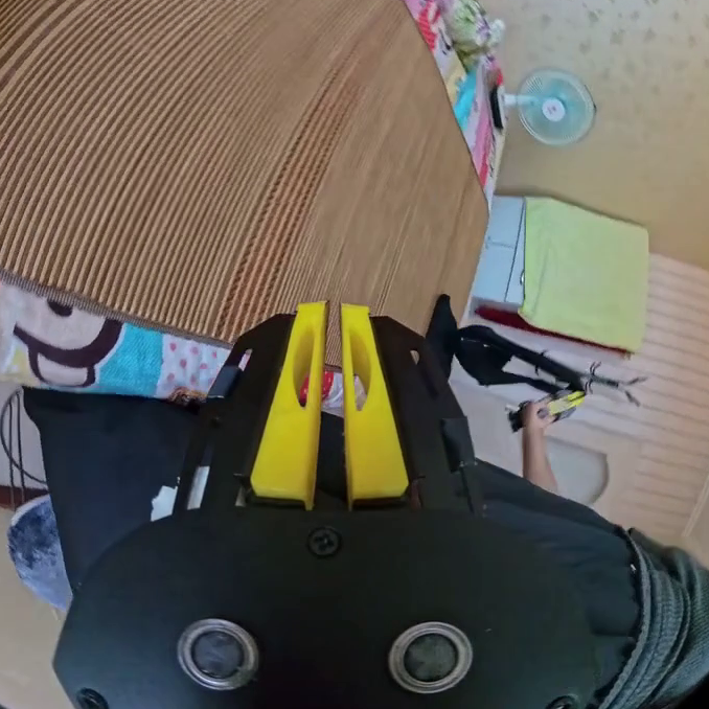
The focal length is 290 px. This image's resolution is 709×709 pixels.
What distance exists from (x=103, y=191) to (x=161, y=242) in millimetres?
64

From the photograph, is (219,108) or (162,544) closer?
(162,544)

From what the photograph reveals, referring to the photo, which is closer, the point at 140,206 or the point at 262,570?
the point at 262,570

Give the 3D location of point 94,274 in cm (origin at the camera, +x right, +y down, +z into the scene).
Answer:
(-19.0, -5.2, 15.7)

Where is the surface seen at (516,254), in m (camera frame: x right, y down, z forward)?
(0.998, -0.576, 1.583)

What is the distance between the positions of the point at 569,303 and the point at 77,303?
2.044m

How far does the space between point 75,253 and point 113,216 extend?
39mm

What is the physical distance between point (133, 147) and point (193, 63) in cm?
9.7

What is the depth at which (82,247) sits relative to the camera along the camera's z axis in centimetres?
14.2

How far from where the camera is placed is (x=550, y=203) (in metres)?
1.475

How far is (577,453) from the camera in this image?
1662 millimetres

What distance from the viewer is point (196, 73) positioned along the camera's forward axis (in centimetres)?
14.9

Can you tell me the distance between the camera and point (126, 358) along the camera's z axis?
18.8 cm

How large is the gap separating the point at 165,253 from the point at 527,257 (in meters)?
1.889

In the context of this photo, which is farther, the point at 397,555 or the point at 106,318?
the point at 106,318

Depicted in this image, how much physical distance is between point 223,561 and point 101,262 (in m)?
0.222

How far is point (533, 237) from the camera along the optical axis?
1540mm

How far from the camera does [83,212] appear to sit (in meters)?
0.134

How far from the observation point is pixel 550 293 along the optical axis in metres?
1.537

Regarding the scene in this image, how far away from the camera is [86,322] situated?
0.158 m

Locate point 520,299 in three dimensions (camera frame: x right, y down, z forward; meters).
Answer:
(0.982, -0.295, 1.570)
